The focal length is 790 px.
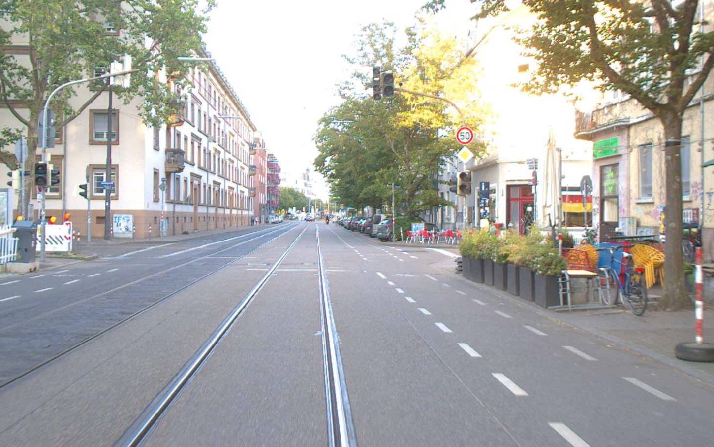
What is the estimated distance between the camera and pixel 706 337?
921cm

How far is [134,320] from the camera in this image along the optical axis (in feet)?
34.6

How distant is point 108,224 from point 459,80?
74.1ft

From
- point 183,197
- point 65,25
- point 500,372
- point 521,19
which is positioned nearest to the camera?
point 500,372

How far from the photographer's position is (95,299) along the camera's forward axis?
13.0m

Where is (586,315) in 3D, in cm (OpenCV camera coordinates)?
(348, 133, 1216)

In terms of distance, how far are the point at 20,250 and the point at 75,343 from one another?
15882mm

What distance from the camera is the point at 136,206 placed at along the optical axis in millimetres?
48089

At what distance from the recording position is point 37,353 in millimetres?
8217

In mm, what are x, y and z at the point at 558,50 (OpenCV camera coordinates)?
(3726, -3057, 14766)

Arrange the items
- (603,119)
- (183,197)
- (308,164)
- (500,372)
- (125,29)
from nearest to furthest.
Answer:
(500,372) < (603,119) < (125,29) < (183,197) < (308,164)

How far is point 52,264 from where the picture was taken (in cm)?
2334

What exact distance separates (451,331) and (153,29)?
34.9 m

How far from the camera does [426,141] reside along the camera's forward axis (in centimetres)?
4800

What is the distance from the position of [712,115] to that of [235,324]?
16.5m

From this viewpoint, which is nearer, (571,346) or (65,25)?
(571,346)

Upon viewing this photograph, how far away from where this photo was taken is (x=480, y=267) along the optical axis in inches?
806

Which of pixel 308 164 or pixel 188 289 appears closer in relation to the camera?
pixel 188 289

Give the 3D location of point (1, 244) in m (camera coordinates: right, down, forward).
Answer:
(-9.80, 0.55, 21.68)

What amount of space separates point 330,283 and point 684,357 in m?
8.73

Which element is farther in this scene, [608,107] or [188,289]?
[608,107]

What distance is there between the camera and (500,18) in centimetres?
1388

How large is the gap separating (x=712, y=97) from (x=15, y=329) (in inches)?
744
